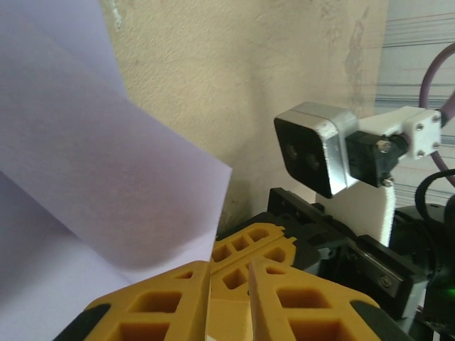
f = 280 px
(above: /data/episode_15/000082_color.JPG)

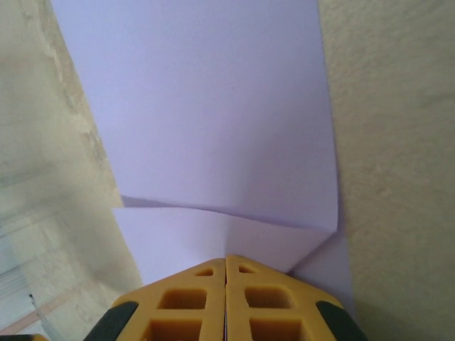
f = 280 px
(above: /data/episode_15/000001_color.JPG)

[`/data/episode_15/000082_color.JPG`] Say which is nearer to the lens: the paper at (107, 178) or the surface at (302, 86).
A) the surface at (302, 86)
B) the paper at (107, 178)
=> B
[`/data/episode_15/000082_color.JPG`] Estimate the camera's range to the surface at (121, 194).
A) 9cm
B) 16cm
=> A
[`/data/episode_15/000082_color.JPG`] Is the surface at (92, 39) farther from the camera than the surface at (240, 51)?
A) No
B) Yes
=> A
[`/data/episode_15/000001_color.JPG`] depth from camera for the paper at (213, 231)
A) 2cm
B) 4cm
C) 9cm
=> C
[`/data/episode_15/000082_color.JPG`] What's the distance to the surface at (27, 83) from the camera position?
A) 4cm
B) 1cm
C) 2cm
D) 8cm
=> D
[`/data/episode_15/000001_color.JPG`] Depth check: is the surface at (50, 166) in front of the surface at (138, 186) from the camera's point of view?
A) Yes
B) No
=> B
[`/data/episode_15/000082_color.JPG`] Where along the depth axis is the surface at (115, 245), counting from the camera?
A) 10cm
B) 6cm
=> A
